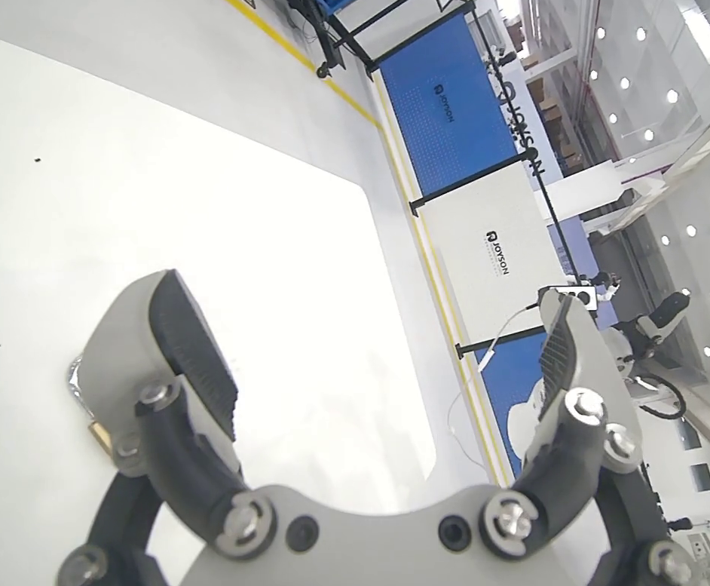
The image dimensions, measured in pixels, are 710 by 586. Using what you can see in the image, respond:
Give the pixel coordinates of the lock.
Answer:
(100, 429)

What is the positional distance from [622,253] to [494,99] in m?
5.39

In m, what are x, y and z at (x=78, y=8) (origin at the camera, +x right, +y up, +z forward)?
(-0.877, 0.894, 1.104)

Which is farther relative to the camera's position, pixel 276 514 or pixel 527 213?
pixel 527 213

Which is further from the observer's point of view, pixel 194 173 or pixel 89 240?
pixel 194 173

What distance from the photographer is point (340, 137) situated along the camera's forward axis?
2.43 meters

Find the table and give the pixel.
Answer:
[144,186]

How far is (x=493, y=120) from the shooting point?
2701 mm

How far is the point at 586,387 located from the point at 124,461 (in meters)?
0.11

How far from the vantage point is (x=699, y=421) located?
4943 mm

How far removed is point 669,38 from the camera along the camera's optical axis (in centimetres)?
388.2

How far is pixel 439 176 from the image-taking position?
2.96 meters

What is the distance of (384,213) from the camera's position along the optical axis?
8.770 feet

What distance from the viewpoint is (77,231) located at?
278mm

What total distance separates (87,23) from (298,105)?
1126 millimetres

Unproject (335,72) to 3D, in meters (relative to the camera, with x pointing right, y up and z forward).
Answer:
(-0.148, 1.653, 2.660)

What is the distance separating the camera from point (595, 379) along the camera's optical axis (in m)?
0.09

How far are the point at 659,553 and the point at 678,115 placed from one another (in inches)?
262.81

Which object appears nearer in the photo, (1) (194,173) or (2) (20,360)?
(2) (20,360)
